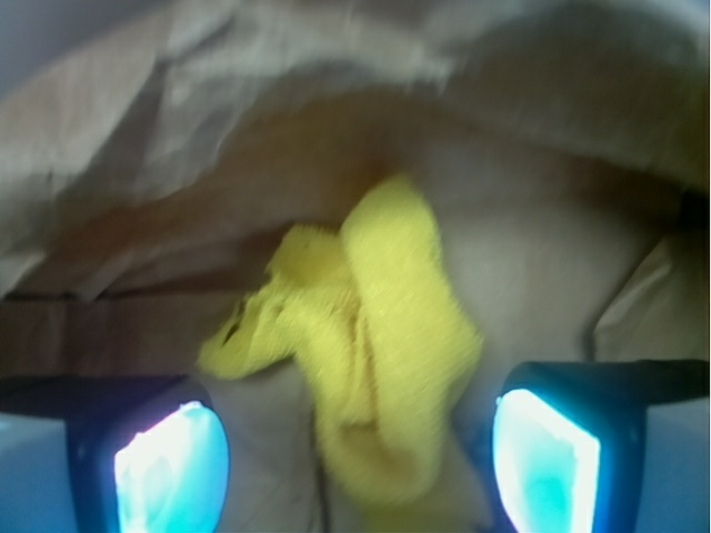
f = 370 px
The point at <466, 375> — depth?
A) 10.1 centimetres B) 19.8 centimetres
A) 10.1 centimetres
Give me the range from the camera to the point at <303, 94>.
A) 12.9 centimetres B) 6.0 centimetres C) 2.8 centimetres
B) 6.0 centimetres
Which is closer to where the photo was taken from, the point at <182, 347> or the point at <121, 197>?
A) the point at <182, 347> B) the point at <121, 197>
B) the point at <121, 197>
Compute the depth of the point at <204, 187> in camera coordinates.
A) 11.5 centimetres B) 5.5 centimetres
A) 11.5 centimetres
